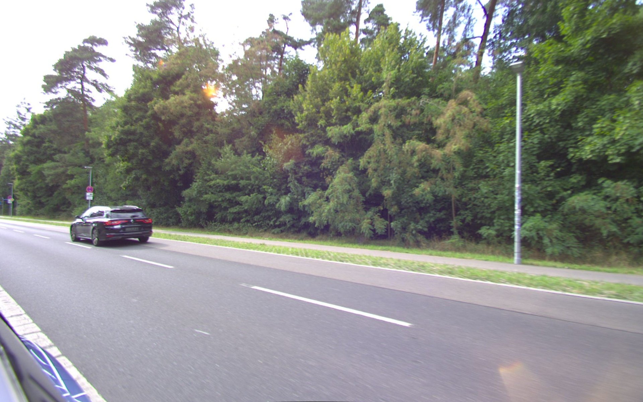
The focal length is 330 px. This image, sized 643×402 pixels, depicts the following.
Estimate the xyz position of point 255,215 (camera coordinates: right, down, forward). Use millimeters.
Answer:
(-3857, 943, 20967)

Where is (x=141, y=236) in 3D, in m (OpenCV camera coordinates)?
(-5.81, 1.18, 11.07)

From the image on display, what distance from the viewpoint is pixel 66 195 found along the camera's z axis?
42.4 m

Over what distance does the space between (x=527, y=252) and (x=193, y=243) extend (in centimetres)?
1205

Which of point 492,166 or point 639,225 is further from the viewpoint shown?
point 492,166

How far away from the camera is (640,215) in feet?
32.1

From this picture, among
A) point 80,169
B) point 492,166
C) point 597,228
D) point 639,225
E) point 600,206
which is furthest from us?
point 80,169

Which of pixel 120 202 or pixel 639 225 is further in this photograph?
pixel 120 202

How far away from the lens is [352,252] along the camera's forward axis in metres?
11.5

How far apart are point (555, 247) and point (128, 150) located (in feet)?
91.5

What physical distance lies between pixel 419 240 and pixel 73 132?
160ft

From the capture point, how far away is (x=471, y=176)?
13691 mm

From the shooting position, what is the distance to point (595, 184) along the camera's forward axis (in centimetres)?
1183

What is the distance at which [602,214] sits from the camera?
10.6m

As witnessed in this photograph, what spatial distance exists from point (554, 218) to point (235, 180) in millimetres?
18252

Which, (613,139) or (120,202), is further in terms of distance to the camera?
(120,202)

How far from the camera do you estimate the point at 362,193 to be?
16.3 meters

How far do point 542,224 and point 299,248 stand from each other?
774 cm

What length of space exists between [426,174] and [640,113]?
789 cm

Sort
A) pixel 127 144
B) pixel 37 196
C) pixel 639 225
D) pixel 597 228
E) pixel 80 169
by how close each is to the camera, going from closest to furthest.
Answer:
pixel 639 225 → pixel 597 228 → pixel 127 144 → pixel 80 169 → pixel 37 196

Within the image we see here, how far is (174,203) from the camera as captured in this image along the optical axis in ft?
95.6

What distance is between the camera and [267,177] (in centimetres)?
1871

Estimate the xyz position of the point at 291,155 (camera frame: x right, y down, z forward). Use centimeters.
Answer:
(-156, -268, 2066)
